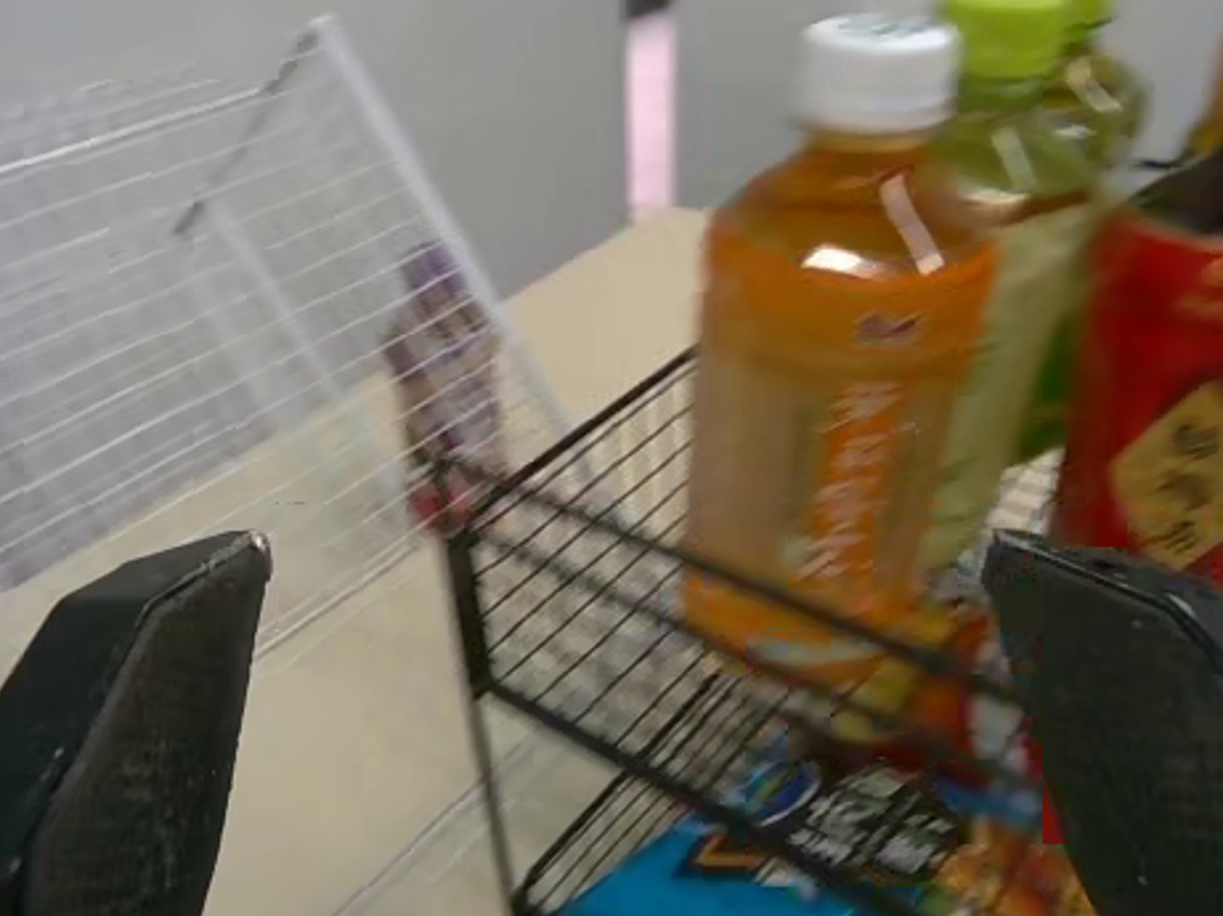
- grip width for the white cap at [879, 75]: 2.9 centimeters
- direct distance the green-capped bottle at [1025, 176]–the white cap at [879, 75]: 6.8 centimeters
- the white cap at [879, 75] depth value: 19.0 centimeters
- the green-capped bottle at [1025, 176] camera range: 23.7 centimeters
